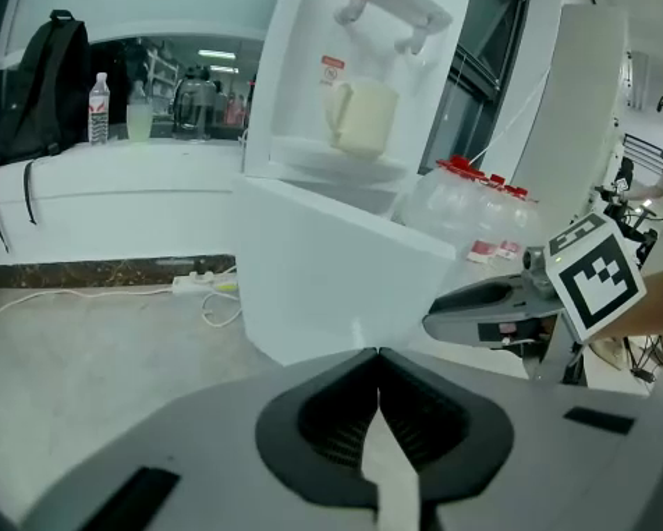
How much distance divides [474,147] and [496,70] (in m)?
0.548

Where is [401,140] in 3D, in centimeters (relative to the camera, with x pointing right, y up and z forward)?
(11.8, 22.2, 31.7)

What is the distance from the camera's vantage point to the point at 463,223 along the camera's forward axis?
21.39 inches

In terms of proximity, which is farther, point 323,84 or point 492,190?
point 492,190

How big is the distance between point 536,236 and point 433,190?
2.547ft

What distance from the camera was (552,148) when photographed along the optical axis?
2.021 feet

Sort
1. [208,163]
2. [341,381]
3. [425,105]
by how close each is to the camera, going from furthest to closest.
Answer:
[208,163] → [425,105] → [341,381]

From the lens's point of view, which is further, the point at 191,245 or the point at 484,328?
the point at 191,245

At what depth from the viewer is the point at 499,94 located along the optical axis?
30.64 inches

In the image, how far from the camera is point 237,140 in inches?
25.80

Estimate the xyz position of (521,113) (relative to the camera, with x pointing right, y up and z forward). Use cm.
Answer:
(105.2, 86.4, 70.4)

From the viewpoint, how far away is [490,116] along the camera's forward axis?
34.52 inches

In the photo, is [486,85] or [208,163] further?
[486,85]

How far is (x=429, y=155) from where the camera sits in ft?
4.463

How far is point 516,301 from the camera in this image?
5.58 inches

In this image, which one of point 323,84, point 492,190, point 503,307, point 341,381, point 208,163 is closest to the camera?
point 341,381

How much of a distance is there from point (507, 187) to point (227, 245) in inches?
38.63

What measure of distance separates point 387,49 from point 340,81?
0.330ft

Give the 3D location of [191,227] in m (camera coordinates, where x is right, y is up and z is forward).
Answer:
(-0.379, 0.092, 0.530)

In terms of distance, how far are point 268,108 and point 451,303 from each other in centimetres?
32.3

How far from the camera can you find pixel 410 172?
1.139ft

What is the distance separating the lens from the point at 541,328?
0.122 metres

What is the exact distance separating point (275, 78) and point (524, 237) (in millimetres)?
1182
